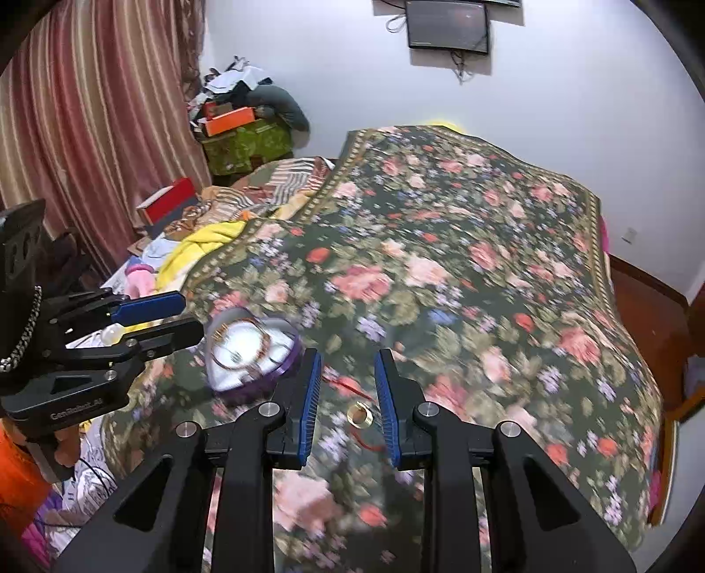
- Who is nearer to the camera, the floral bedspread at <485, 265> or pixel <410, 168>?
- the floral bedspread at <485, 265>
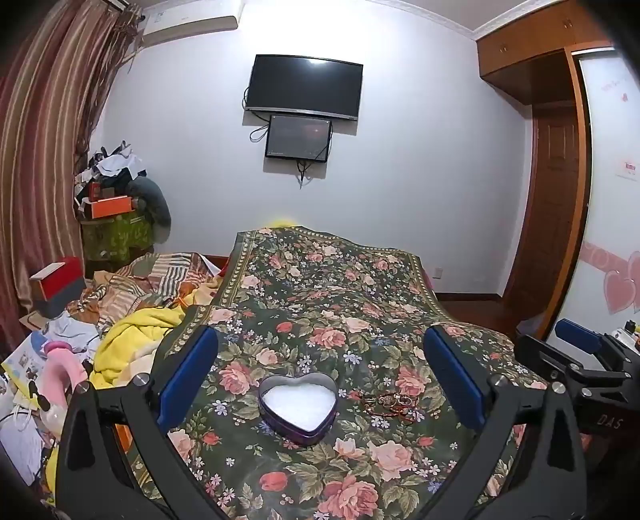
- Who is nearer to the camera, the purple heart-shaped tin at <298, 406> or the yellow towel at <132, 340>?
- the purple heart-shaped tin
